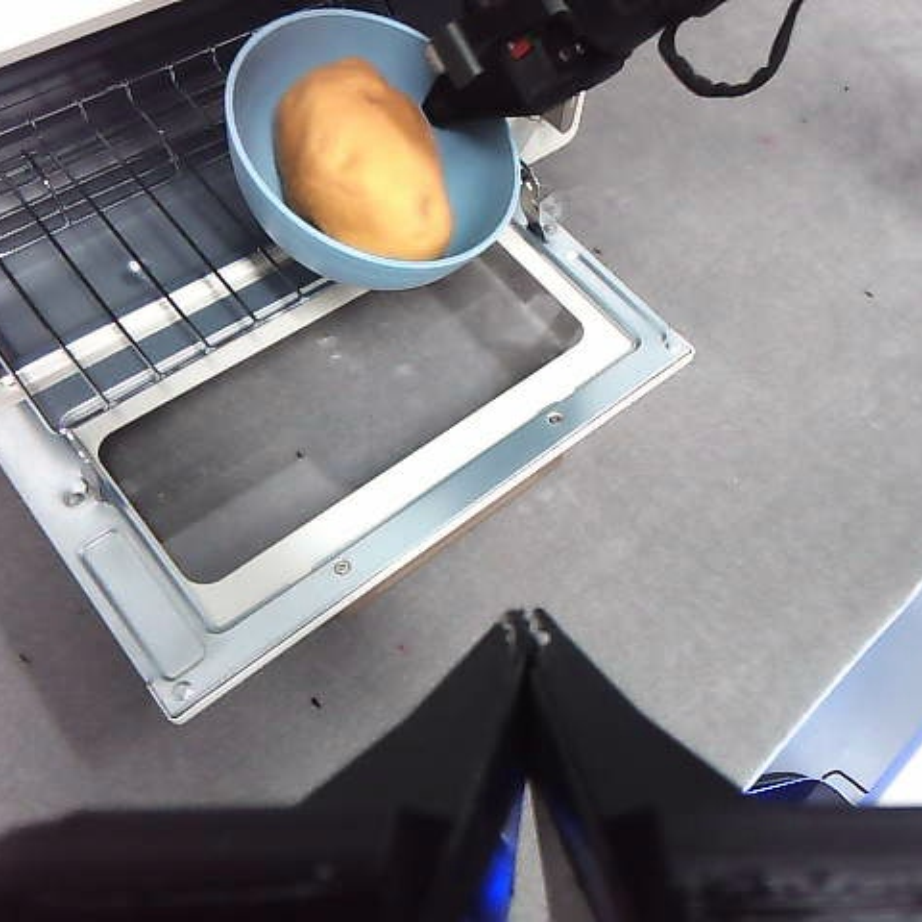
Ignoring sideways offset, the smooth oval potato located at 360,164 is ahead of the fingertips along the gripper's pointing direction by 0.287 m.
The vertical component of the smooth oval potato located at 360,164's offset from the gripper axis, in the wrist image, is 0.060 m up.
To point right at the blue bowl located at 291,47, I need to shift 0.099 m to the left and 0.106 m up.
The approach-axis offset between the TCP and the blue bowl located at 291,47 is 0.301 m.
